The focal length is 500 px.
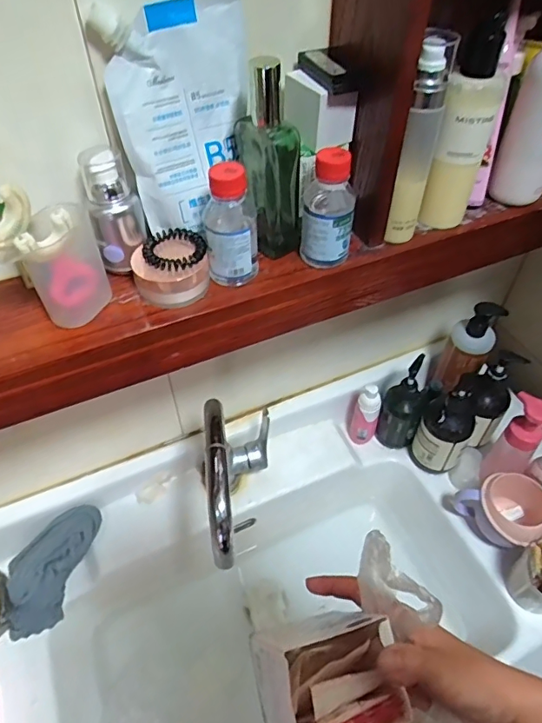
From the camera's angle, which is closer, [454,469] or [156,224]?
[156,224]

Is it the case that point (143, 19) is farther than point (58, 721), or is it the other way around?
point (58, 721)

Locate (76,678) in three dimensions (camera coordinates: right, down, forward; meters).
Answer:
(-0.248, 0.402, 0.638)

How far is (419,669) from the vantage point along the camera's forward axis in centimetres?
31.4

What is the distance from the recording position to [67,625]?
0.673 meters

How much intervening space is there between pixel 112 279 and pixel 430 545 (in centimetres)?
64.4

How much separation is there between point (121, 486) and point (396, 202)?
0.547 m

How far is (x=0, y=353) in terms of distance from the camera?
391mm

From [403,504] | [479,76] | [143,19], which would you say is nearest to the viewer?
[143,19]

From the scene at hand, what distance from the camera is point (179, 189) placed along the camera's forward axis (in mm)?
420

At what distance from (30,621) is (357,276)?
1.974 ft

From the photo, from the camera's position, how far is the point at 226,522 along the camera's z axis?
0.484m

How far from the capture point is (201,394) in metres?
0.709

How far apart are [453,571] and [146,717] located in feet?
1.551

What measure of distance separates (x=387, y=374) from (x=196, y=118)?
565 millimetres

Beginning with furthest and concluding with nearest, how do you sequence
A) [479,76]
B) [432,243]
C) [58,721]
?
[58,721]
[432,243]
[479,76]

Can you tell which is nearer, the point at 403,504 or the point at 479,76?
the point at 479,76

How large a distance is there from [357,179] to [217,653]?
653 mm

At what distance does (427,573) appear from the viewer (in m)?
0.814

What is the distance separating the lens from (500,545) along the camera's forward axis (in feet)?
2.293

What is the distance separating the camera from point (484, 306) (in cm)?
70.4

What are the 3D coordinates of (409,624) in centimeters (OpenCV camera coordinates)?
(10.2, 19.3, 37.0)

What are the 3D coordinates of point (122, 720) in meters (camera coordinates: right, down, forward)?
(-0.183, 0.444, 0.622)
